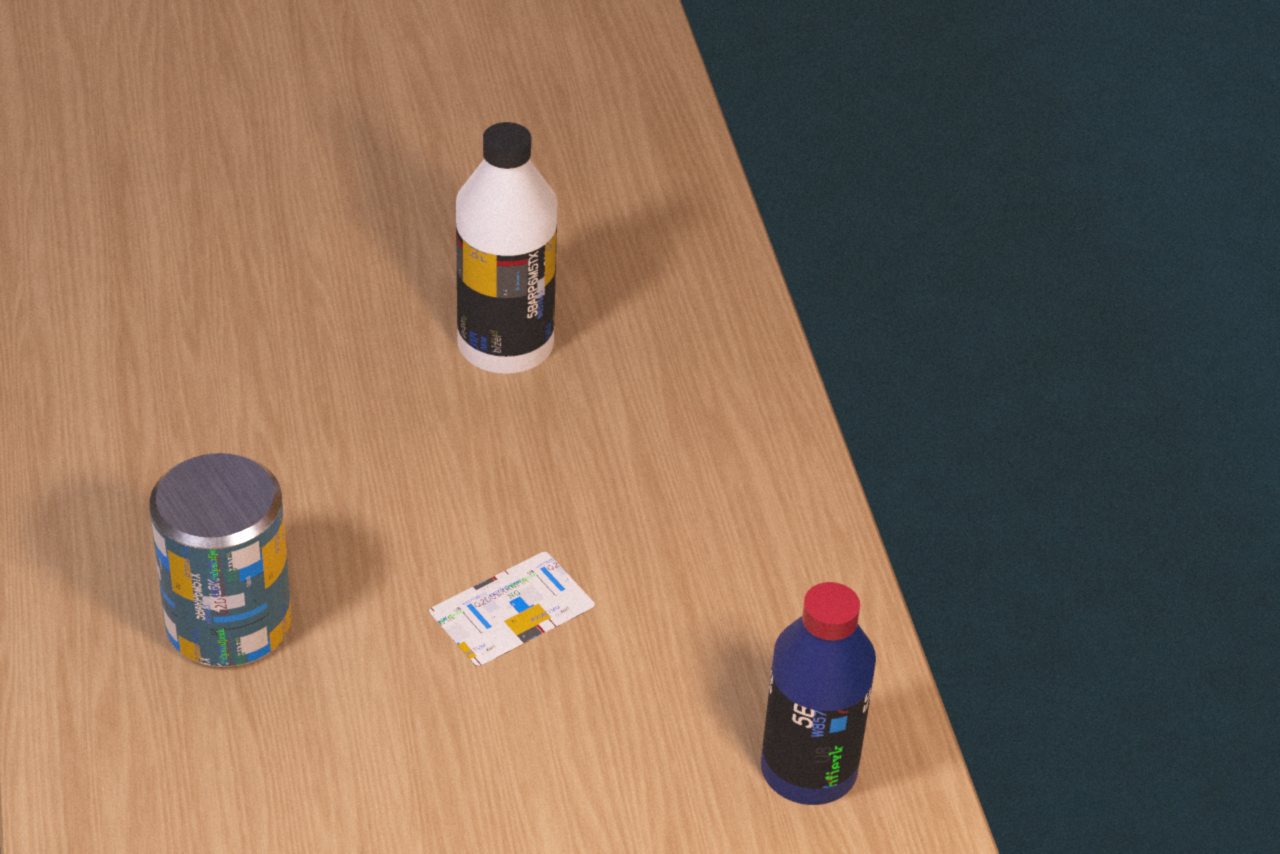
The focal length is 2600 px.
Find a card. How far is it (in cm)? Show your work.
Location: (511, 608)
Endpoints: (452, 638), (571, 578)
Apparent size = √((571 − 452)² + (638 − 578)²) = 133 px
Physical size ≈ 8.4 cm
Depth = focal length × physical size ÷ apparent size = 2600 × 8.4 ÷ 133 = 164.2 cm
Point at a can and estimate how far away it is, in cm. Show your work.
Location: (221, 559)
Endpoints: (209, 454), (236, 665)
Apparent size = √((236 − 209)² + (665 − 454)²) = 213 px
Physical size ≈ 12.5 cm
Depth = focal length × physical size ÷ apparent size = 2600 × 12.5 ÷ 213 = 152.6 cm
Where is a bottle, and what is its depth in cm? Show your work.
Location: (506, 256)
Endpoints: (456, 247), (555, 247)
Apparent size = 555 − 456 = 99 px
Physical size ≈ 6.3 cm
Depth = focal length × physical size ÷ apparent size = 2600 × 6.3 ÷ 99 = 165.5 cm
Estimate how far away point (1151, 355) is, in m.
2.996
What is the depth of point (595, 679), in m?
1.520
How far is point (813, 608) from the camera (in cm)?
138.0
